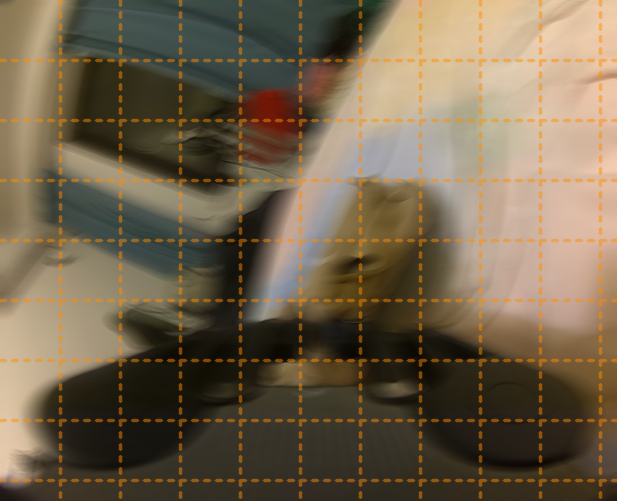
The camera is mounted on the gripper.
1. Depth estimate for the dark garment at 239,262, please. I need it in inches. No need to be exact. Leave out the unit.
27
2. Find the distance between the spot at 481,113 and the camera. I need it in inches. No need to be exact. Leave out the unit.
8
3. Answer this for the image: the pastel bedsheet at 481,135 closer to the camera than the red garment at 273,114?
Yes
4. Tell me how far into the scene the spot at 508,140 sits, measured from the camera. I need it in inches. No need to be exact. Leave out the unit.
7
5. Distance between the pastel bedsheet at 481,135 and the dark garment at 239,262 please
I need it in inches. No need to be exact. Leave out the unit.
23
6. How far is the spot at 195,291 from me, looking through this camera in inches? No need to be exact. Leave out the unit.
58
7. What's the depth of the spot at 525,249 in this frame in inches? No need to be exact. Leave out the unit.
6
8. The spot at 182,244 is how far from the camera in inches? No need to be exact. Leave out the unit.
81
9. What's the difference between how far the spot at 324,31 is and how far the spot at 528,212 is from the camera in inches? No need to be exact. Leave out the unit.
44
